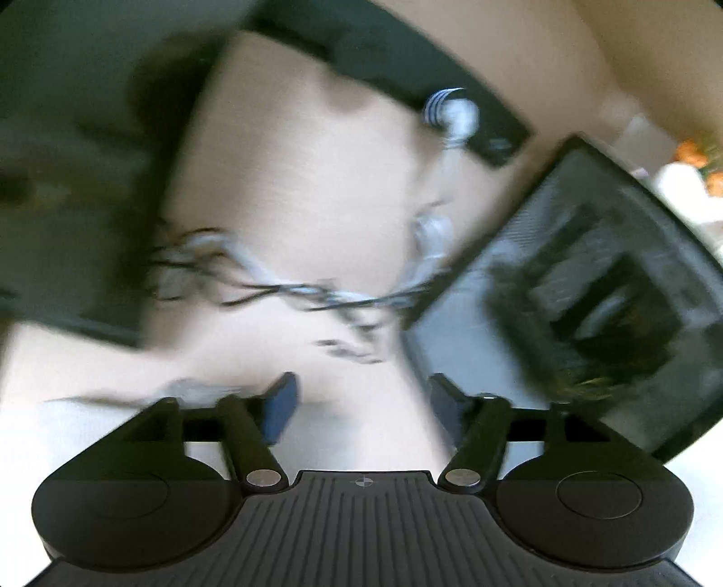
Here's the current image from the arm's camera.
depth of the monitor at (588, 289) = 307 mm
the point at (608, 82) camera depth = 356 mm
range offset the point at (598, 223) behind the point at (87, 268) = 145 mm
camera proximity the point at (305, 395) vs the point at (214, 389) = The point at (214, 389)
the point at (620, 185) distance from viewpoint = 277 mm
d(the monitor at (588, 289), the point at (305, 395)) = 330 mm
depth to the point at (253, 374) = 338 mm
